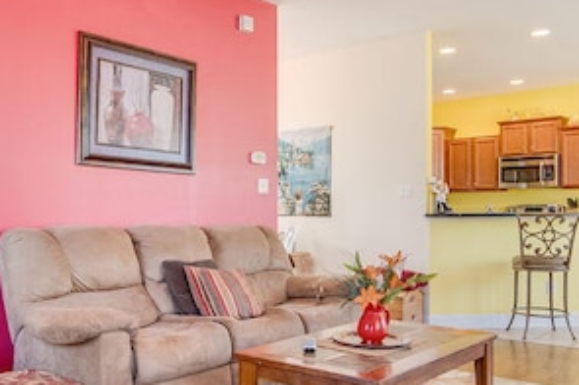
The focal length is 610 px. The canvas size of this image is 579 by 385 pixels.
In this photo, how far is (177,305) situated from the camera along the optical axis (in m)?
3.47

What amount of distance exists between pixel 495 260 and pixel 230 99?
3.05 meters

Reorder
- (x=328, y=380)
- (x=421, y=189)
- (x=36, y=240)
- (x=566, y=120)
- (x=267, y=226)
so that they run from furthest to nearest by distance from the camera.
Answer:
(x=566, y=120), (x=421, y=189), (x=267, y=226), (x=36, y=240), (x=328, y=380)

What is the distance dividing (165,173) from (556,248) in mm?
3765

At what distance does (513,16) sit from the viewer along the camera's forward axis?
18.4 ft

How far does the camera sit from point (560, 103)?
8749 mm

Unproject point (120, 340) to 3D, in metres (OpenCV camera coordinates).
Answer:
(-0.74, 0.64, 2.55)

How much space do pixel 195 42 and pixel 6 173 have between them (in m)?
1.74

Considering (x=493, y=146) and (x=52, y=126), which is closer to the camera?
(x=52, y=126)

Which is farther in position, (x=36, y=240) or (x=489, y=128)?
(x=489, y=128)

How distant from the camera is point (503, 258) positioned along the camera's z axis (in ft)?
19.5

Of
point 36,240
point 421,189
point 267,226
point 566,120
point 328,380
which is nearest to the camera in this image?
point 328,380

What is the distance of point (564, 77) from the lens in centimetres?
819

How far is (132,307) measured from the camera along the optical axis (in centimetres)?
328

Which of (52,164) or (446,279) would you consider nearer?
(52,164)

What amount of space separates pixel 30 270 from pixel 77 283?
0.28 meters

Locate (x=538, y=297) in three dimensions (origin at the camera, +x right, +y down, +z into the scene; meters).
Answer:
(2.36, 1.02, 5.99)

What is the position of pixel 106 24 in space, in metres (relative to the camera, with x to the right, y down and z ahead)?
(-1.15, -1.04, 3.79)

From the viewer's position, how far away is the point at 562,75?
26.5 ft

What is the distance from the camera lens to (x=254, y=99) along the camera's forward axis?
4877 millimetres

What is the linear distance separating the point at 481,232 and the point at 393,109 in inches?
57.3

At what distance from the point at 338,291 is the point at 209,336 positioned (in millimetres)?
1276

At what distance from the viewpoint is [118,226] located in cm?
375
